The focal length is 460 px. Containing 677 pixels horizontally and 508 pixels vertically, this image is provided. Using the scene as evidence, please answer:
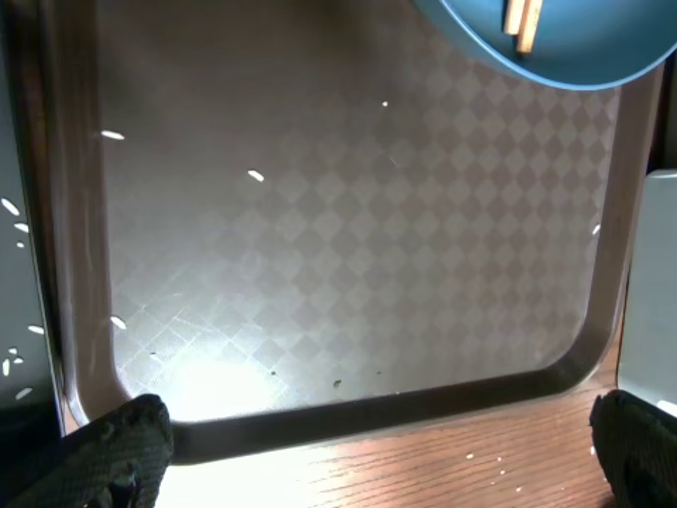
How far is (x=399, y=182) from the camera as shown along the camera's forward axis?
224mm

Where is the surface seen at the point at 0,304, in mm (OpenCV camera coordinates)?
(-125, 19, 180)

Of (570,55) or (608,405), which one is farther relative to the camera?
(570,55)

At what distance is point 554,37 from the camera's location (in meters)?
0.23

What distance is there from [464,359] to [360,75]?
164 mm

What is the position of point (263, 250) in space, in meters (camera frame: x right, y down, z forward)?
(-0.033, -0.002, 0.209)

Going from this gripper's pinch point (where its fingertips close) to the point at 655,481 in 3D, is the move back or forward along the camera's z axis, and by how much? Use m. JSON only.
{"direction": "back", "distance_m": 0.026}

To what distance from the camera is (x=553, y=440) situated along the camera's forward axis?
306 millimetres

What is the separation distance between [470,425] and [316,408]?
0.345 feet

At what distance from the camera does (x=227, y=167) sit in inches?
7.74

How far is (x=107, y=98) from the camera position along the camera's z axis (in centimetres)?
17.8

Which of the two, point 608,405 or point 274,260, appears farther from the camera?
point 274,260

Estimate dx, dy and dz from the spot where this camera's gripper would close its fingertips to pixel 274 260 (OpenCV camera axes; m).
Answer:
(-0.036, -0.031, 0.117)

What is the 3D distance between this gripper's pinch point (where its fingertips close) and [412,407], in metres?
0.17

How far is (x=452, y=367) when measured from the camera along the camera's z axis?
258 millimetres

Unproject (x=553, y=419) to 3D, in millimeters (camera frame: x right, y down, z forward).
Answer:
(148, 114, 302)

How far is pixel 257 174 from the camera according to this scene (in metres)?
0.20

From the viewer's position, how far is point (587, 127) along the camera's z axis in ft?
0.84

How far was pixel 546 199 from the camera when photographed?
257 millimetres

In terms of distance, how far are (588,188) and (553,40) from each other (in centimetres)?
9.1

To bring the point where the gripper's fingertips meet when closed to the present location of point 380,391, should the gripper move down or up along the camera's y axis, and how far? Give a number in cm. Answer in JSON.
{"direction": "down", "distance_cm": 4.0}

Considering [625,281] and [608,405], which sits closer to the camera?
[608,405]

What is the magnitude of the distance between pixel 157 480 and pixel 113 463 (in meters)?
0.02

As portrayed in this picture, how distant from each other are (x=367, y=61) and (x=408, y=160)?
49mm

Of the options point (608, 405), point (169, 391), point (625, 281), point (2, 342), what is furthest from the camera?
point (625, 281)

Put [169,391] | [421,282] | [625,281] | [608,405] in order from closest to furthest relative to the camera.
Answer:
[608,405]
[169,391]
[421,282]
[625,281]

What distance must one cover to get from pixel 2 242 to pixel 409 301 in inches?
6.85
